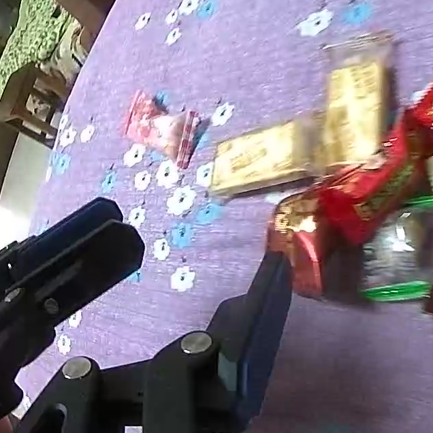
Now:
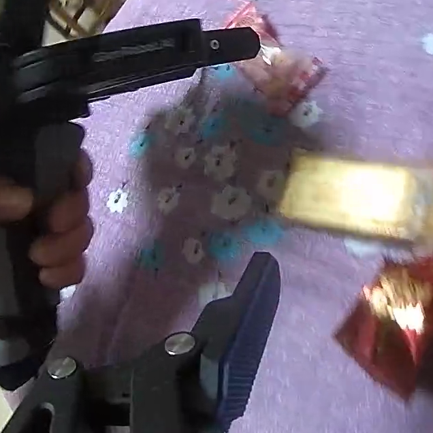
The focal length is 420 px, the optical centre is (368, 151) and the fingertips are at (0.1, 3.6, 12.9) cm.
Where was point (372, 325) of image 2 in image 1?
[280, 244]
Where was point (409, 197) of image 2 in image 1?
[298, 143]
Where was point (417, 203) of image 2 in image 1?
[305, 145]
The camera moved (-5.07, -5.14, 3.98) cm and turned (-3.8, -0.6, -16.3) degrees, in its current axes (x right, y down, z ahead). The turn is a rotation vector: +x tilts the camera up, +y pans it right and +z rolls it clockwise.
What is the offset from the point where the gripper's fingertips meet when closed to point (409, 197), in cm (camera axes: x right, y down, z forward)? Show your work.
In image 1: (298, 143)
Lens distortion: small
Without the rotation = (298, 143) rotated by (3.8, 0.6, 16.3) degrees = (311, 97)
Disparity in y = 97 − 197 = -100 px
Pixels from centre = 97 − 151 = -54 px
Depth = (focal length × move down − pixels from centre × move ahead) / disparity = (420 × (-5.14) − (-54) × 3.98) / (-100) = (-2158.8 − (-214.92)) / (-100) = -1943.88 / (-100) = 19.4 cm
Right of the camera = (x − centre x) × depth / focal length = (409 − 368) × 19.4 / 420 = 1.9 cm
Down from the camera = (y − centre y) × depth / focal length = (197 − 151) × 19.4 / 420 = 2.1 cm
Offset = (right, down, depth) − fingertips = (1.9, 2.1, 19.4) − (0.1, 3.6, 12.9) = (1.8, -1.5, 6.5) cm
Between the fingers? no
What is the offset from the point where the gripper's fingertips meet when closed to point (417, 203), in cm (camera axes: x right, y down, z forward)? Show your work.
In image 1: (305, 145)
Lens distortion: small
Without the rotation = (305, 145) rotated by (3.8, 0.6, 16.3) degrees = (317, 101)
Disparity in y = 101 − 203 = -102 px
Pixels from centre = 101 − 151 = -50 px
Depth = (focal length × move down − pixels from centre × move ahead) / disparity = (420 × (-5.14) − (-50) × 3.98) / (-102) = (-2158.8 − (-199)) / (-102) = -1959.8 / (-102) = 19.2 cm
Right of the camera = (x − centre x) × depth / focal length = (417 − 368) × 19.2 / 420 = 2.2 cm
Down from the camera = (y − centre y) × depth / focal length = (203 − 151) × 19.2 / 420 = 2.4 cm
Offset = (right, down, depth) − fingertips = (2.2, 2.4, 19.2) − (0.1, 3.6, 12.9) = (2.1, -1.2, 6.3) cm
Between the fingers? no
